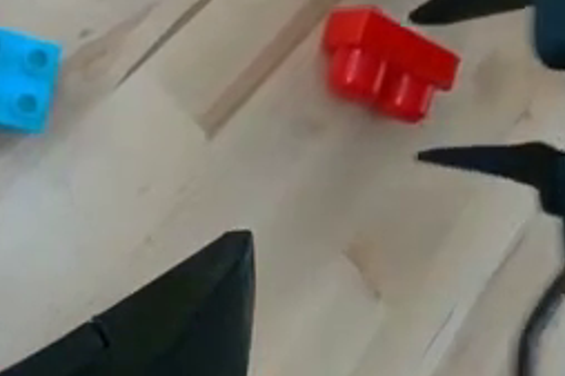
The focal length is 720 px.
### the red block how wide
[mm] No need to be exact.
41

### Give me a length estimate for the red block. [mm] No need to be exact.
69

### Say the depth of the red block. [mm] No need to be exact.
347

